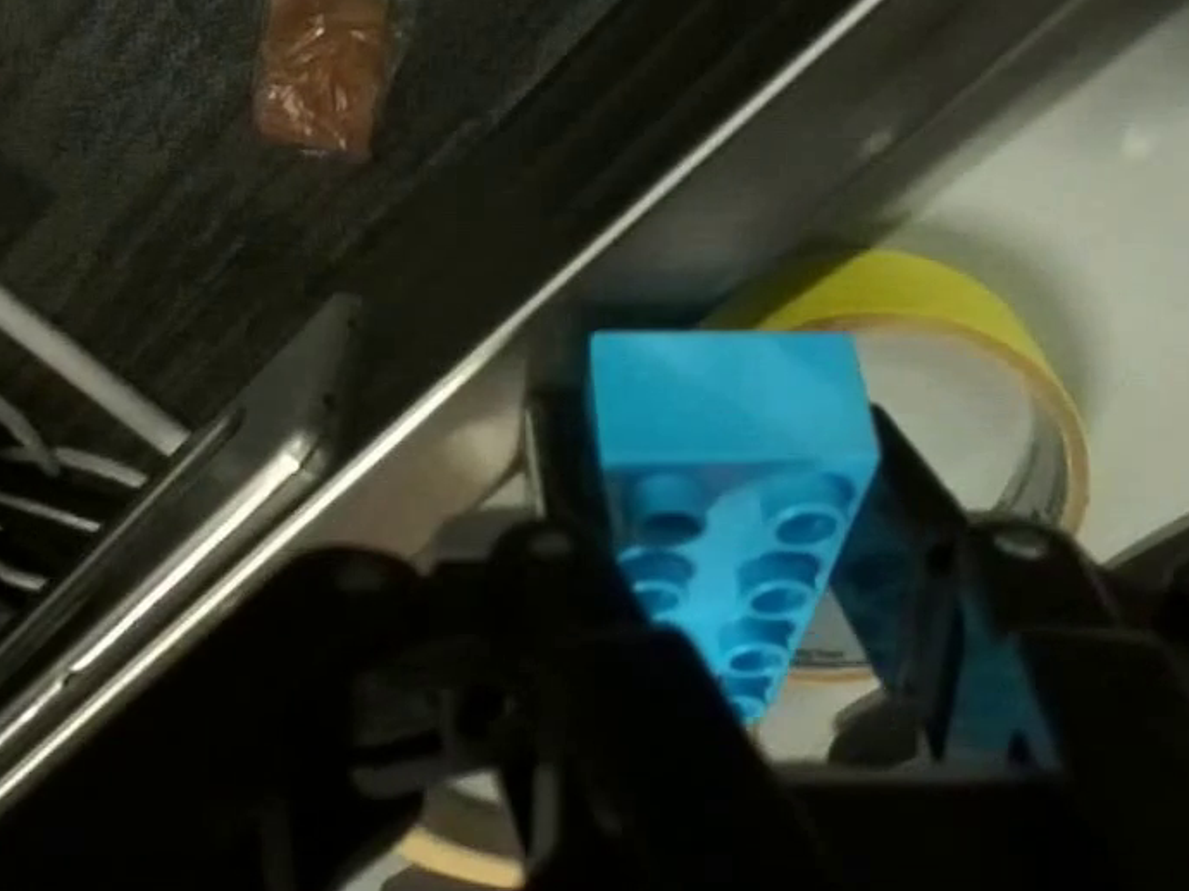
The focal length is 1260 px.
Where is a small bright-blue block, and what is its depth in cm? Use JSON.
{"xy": [733, 424], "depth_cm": 15.3}
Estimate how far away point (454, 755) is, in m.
0.123
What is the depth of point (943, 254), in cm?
25.5
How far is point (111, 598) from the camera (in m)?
0.227
